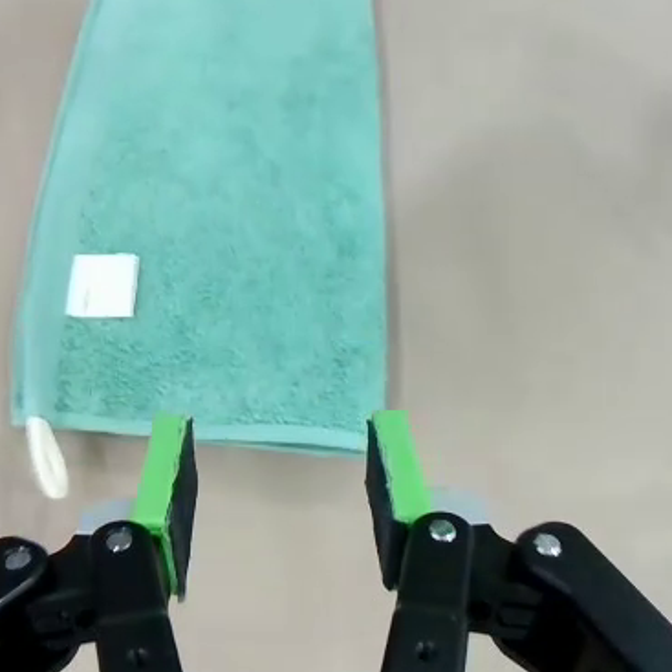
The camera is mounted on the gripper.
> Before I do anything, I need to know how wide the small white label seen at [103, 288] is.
Something like 0.032 m.
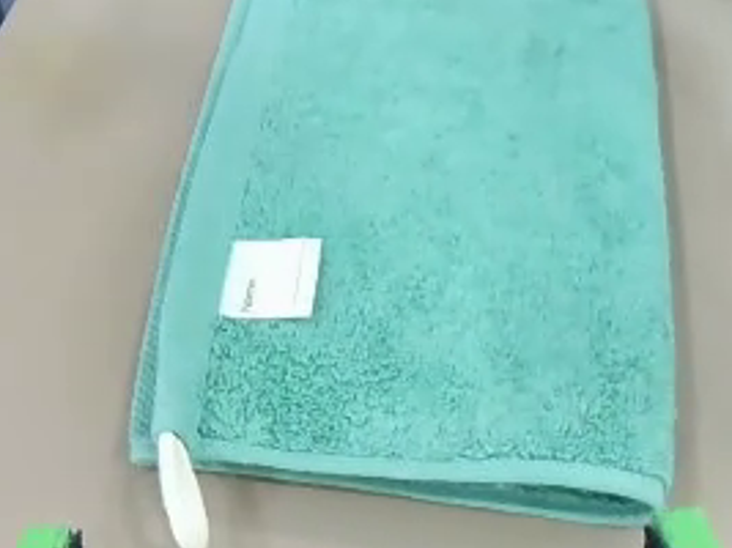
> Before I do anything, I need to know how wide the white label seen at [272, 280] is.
Something like 0.030 m.
